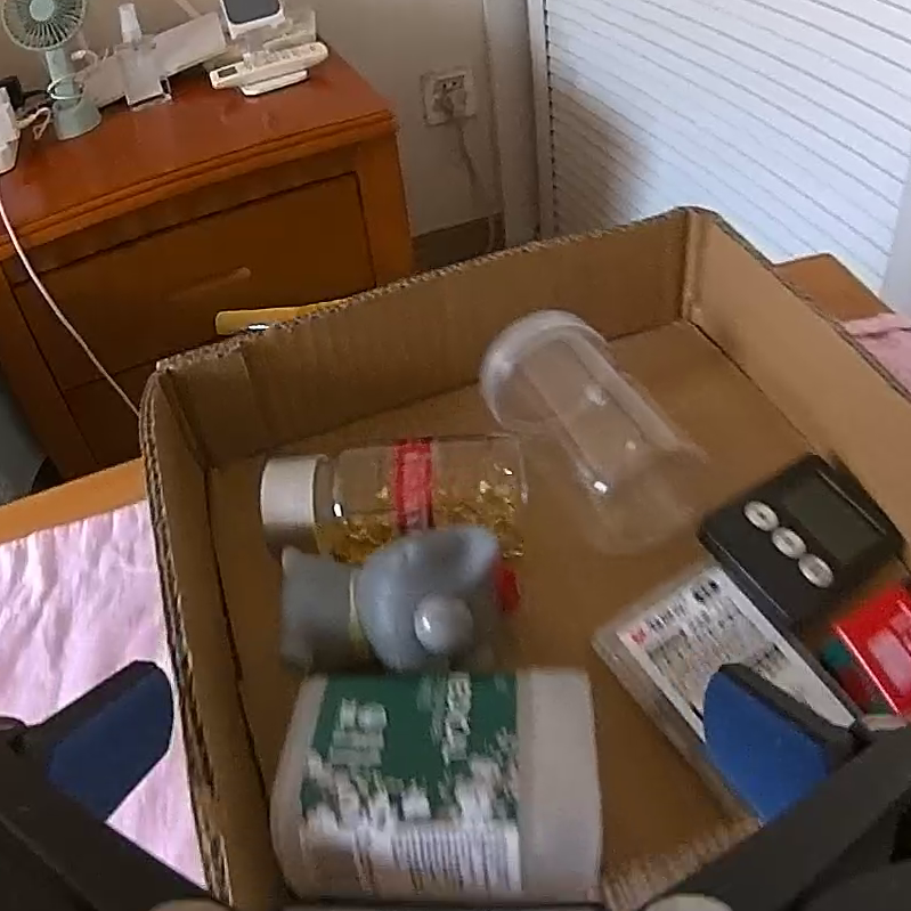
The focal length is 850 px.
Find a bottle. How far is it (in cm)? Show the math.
Position in the image: (343, 504)
Edge pixels: (260, 506), (524, 494)
Apparent size = sqrt((524 - 260)^2 + (506 - 494)^2) = 264 px
Actual size: about 9.0 cm
Distance = focal length * actual size / apparent size = 850 * 9.0 / 264 = 29.0 cm
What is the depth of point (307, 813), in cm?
19.9
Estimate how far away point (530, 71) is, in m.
1.215
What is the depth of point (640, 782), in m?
0.245
